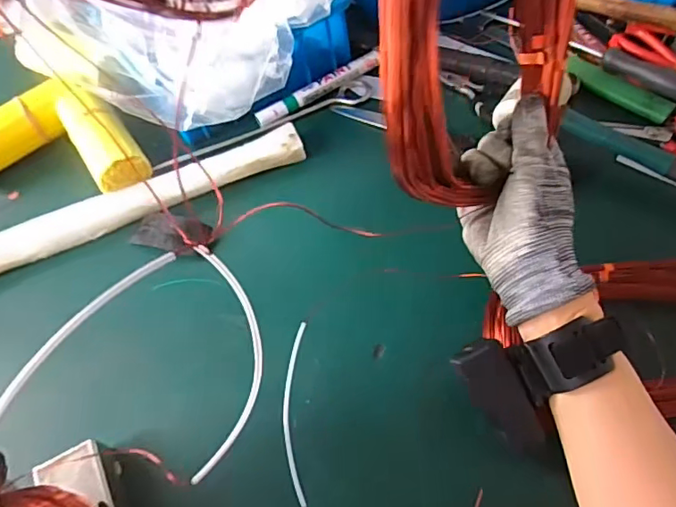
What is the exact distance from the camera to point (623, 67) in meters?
0.47

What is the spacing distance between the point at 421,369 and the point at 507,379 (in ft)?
0.25

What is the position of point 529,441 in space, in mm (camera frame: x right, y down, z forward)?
(118, 116, 313)

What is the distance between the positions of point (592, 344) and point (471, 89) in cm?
30.9

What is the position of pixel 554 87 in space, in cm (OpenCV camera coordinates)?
(13.6, -10.4, 31.8)

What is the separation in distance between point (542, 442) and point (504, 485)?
0.116ft

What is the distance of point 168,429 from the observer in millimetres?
397

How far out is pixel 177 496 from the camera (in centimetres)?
35.0

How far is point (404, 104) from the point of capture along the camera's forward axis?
0.980 ft

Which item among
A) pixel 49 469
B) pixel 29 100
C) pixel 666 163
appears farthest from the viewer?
pixel 29 100

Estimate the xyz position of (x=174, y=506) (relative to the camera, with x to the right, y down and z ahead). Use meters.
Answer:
(-0.099, 0.158, 0.348)

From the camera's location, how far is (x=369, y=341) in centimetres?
39.9

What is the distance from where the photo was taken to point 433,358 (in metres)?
0.38

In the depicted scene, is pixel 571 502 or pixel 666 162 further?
pixel 666 162

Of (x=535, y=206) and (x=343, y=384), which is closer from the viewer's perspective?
(x=535, y=206)

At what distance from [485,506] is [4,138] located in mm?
506

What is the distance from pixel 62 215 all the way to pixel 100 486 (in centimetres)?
22.5

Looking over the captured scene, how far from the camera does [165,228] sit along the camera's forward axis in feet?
1.52

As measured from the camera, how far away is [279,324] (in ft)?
1.36

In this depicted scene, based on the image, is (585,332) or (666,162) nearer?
(585,332)

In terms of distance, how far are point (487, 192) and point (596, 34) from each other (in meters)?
0.32

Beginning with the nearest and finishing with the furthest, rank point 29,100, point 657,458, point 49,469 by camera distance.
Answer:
point 657,458
point 49,469
point 29,100

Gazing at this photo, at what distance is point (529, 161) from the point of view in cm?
31.4
